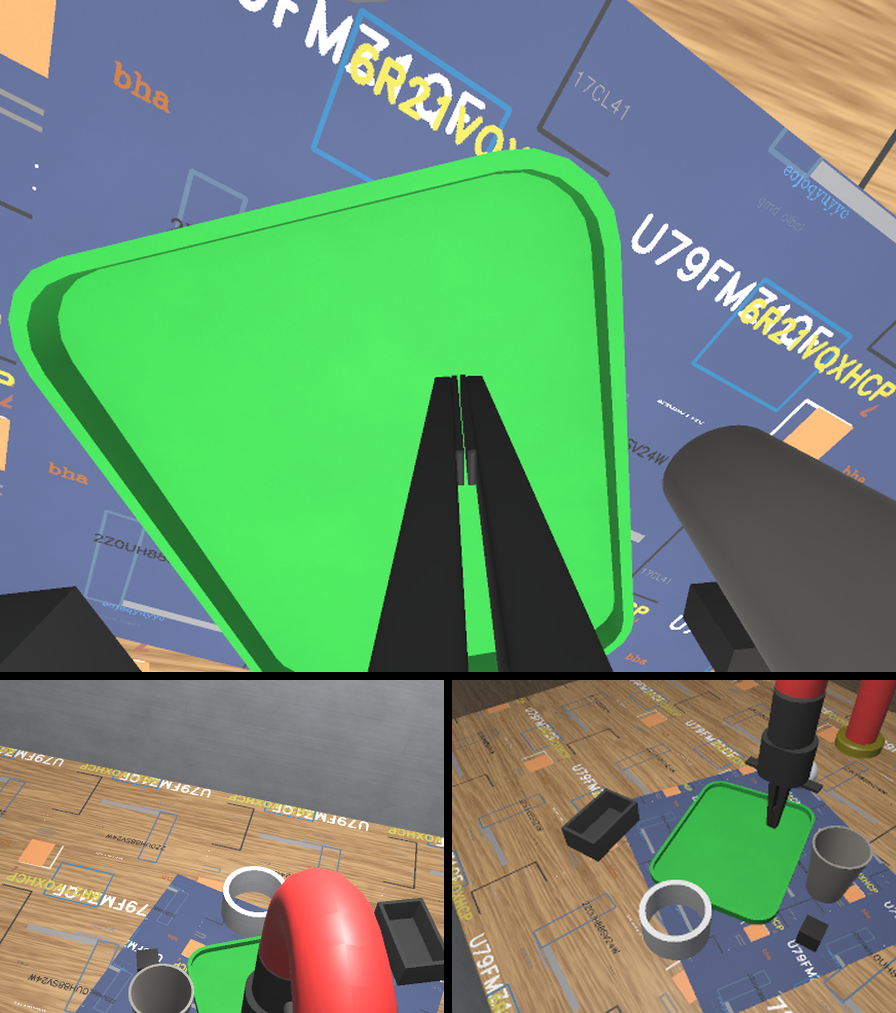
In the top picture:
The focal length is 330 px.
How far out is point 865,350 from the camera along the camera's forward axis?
0.131 m

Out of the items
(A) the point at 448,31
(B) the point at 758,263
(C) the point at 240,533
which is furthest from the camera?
(C) the point at 240,533

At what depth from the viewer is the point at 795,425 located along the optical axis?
0.142m

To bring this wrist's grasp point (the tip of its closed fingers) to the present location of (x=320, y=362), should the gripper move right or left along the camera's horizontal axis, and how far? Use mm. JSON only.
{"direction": "left", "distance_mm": 51}

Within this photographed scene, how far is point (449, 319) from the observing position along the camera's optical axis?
11.8 centimetres

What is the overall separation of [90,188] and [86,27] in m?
0.042

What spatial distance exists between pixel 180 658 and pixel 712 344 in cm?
31.5

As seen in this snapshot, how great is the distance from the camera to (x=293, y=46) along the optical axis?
3.64 inches

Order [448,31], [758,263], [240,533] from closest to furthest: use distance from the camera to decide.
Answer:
[448,31], [758,263], [240,533]

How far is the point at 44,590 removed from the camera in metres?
0.165

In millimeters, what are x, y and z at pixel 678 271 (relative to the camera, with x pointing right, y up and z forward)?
(81, 23, 117)

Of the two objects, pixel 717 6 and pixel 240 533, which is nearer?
pixel 717 6

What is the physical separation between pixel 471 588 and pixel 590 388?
0.122 metres

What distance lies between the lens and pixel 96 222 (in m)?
0.107

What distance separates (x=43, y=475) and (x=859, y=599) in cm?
27.7

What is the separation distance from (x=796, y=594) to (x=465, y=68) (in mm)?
171

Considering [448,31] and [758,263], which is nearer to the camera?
[448,31]

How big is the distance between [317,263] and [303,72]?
0.053 meters

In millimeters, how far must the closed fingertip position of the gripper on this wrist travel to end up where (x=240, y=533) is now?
125

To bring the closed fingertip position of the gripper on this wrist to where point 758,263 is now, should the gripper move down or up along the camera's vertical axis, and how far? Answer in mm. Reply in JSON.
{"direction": "up", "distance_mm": 43}

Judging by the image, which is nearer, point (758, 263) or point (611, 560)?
point (758, 263)

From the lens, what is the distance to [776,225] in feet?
0.371

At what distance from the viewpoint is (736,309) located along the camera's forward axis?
0.404ft

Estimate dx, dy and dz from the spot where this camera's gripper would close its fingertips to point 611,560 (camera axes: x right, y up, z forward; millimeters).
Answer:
(77, -92, 46)

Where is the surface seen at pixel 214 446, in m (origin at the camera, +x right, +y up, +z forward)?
(-0.094, -0.044, 0.134)

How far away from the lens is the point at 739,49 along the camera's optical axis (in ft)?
0.315

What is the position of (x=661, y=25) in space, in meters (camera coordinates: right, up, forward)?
(0.060, 0.087, 0.094)
